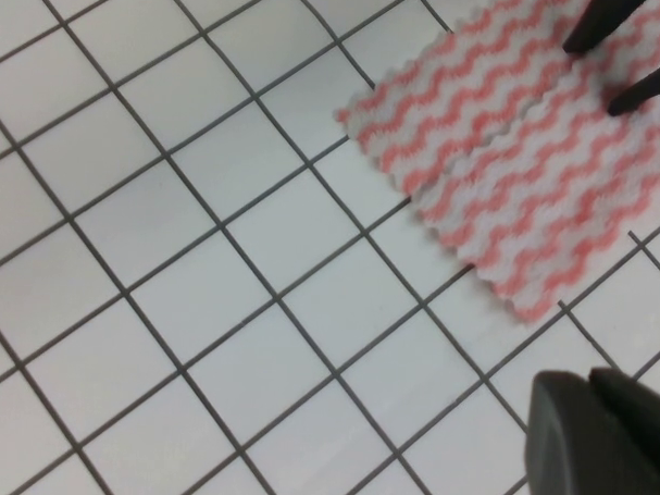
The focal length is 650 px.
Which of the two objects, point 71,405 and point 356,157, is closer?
point 71,405

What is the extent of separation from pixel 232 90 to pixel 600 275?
187mm

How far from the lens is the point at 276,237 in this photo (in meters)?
0.29

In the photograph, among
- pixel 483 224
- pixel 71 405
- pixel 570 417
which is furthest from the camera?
pixel 483 224

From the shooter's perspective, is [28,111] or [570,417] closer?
[570,417]

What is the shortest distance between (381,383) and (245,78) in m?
0.15

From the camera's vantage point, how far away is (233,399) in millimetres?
268

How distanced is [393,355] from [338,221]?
6.4 centimetres

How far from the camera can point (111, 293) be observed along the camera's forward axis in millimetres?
277

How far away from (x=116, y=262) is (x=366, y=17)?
0.547 ft

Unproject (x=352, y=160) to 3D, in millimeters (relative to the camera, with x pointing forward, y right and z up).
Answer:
(302, 11, 40)

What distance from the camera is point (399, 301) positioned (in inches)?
11.20

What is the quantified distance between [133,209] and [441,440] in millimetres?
164

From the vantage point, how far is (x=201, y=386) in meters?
0.27

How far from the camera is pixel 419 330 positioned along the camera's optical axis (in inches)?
11.09

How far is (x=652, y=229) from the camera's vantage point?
0.995 feet

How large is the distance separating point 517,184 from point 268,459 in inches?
6.43

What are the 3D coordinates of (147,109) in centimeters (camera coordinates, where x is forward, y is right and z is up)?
(30.2, -8.4, 6.3)

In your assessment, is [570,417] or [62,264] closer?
[570,417]

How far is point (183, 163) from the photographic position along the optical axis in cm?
29.6

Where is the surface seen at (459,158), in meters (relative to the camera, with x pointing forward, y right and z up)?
(0.303, 0.060, 0.041)

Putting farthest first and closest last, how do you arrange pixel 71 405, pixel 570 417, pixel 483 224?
pixel 483 224 > pixel 71 405 > pixel 570 417

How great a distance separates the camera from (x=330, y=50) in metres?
0.32
